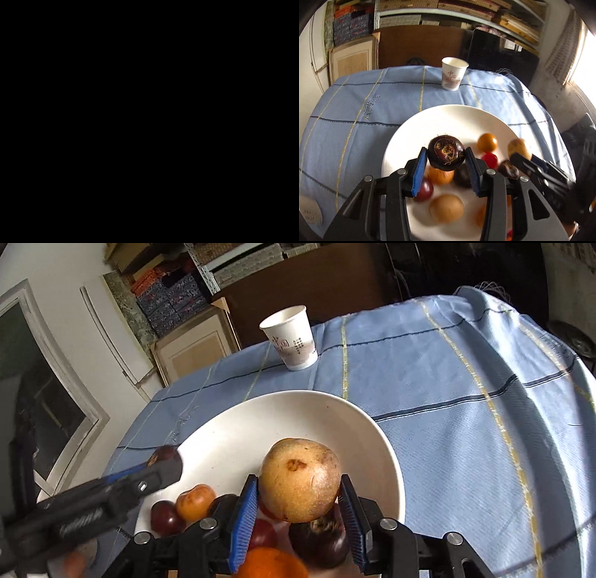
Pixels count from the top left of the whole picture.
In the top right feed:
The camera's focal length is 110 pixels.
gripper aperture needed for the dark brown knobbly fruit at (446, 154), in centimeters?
around 3.9 cm
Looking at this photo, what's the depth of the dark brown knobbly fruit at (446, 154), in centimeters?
around 10.9 cm
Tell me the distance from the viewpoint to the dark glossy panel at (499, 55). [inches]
around 36.8 in
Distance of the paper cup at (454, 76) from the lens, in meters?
around 0.288 m
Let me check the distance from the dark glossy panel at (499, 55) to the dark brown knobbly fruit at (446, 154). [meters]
around 1.224 m
